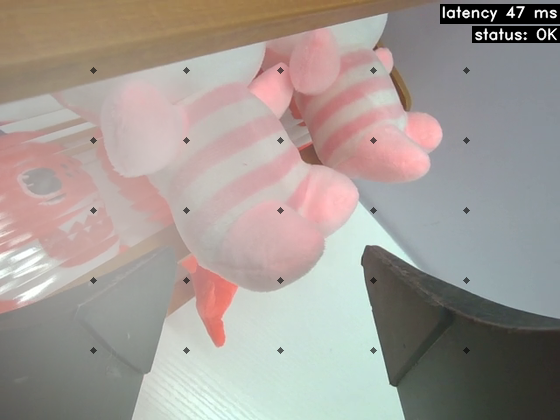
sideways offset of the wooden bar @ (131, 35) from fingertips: 2 cm left.
